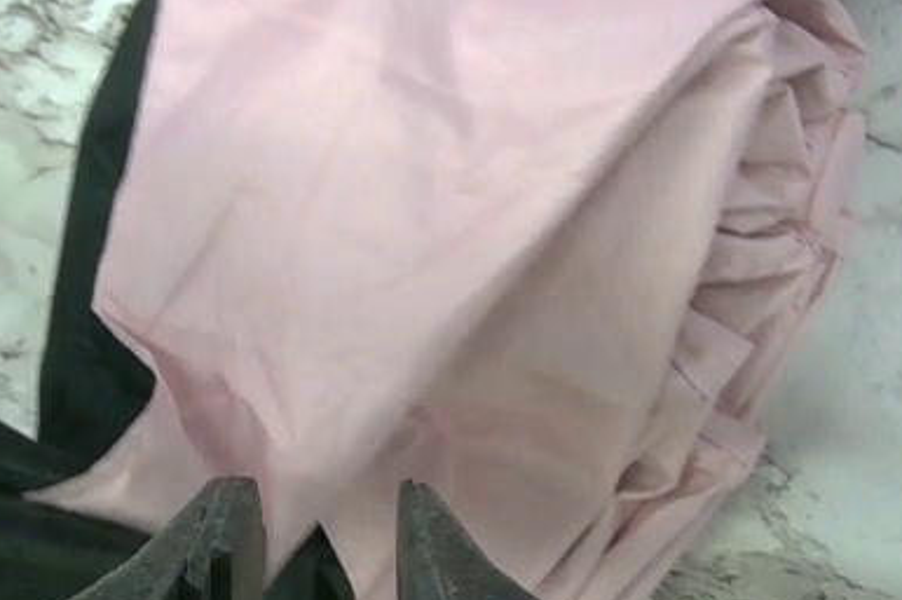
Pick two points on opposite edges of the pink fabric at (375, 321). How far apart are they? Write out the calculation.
Actual size ≈ 13.3 cm
Edge pixels: (101, 266), (763, 401)
Size in pixels = √((763 − 101)² + (401 − 266)²) = 676 px
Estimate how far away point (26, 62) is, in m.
0.370
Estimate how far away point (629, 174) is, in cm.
16.1
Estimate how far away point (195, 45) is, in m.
0.182
